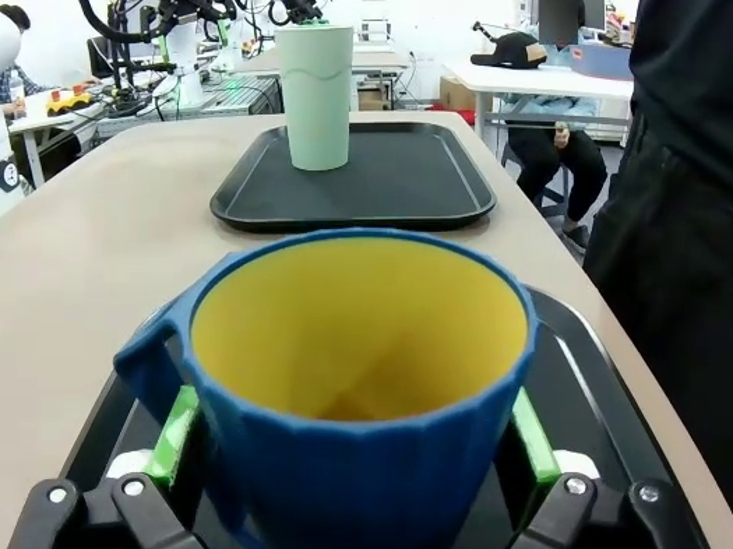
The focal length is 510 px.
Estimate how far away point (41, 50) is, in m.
3.332
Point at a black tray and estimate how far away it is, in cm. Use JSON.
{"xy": [409, 176], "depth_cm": 53.9}
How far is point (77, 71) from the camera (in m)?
3.714
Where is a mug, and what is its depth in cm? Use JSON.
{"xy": [356, 359], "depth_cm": 14.3}
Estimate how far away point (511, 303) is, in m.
0.107
